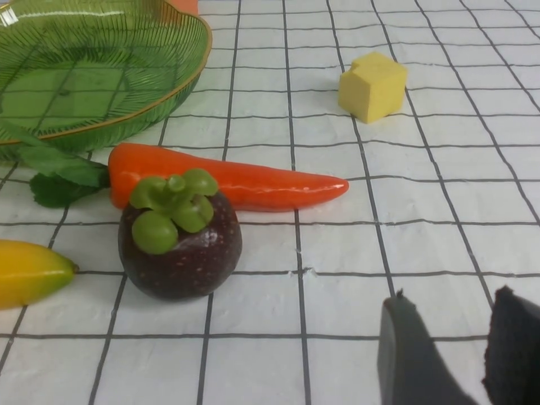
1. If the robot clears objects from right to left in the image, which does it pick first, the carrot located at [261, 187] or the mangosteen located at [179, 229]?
The carrot
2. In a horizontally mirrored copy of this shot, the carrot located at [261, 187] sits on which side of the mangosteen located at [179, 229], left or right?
Left
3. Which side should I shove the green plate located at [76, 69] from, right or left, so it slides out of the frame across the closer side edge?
Right
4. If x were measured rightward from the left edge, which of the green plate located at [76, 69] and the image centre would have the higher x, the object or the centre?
The centre
